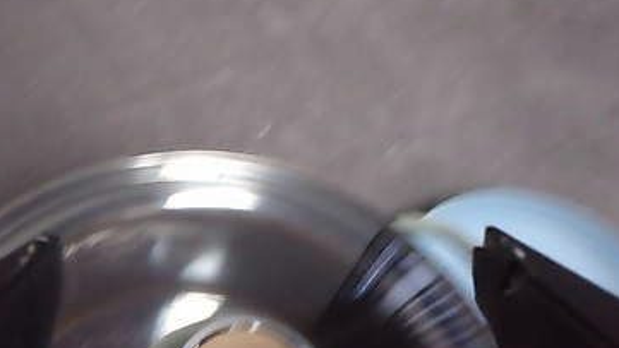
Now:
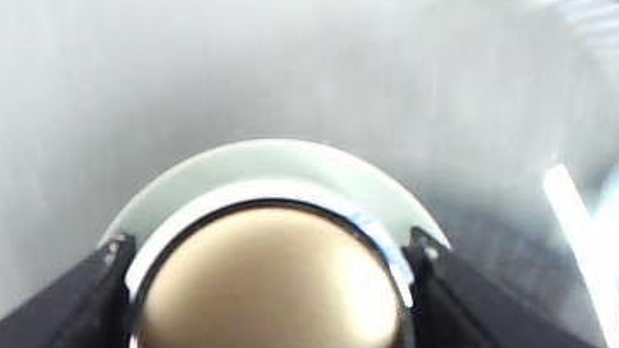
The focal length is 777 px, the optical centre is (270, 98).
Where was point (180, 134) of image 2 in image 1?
[0, 132]
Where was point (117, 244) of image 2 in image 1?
on the gripper
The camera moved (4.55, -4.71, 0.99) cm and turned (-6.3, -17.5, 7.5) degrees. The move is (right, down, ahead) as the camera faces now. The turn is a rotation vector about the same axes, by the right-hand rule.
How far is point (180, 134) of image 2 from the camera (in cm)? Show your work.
Match in image 1: (0, 132)
Lens distortion: small
Without the rotation = (0, 132) rotated by (6.3, 17.5, -7.5) degrees = (248, 65)
Parallax in y = 65 - 134 = -69 px
Pixels from centre = 65 - 98 = -33 px
Depth = (focal length · move down - pixels from centre · move ahead) / parallax = (777 · (-4.71) - (-33) · 0.99) / (-69) = (-3659.67 - (-32.67)) / (-69) = -3627 / (-69) = 52.6 cm
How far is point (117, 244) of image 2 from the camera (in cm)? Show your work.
Match in image 1: it moves with the camera, so can't triangulate
Depth by eye ≈ 12.3 cm
